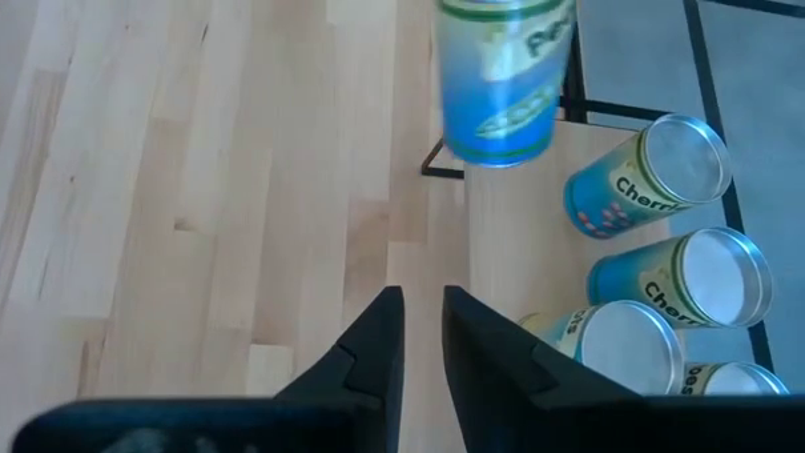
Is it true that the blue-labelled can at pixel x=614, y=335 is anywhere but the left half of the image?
yes
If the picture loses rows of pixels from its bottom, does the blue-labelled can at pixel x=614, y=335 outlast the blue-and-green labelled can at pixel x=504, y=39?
no
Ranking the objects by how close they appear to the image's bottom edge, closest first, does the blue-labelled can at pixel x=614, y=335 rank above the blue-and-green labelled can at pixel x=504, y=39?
yes
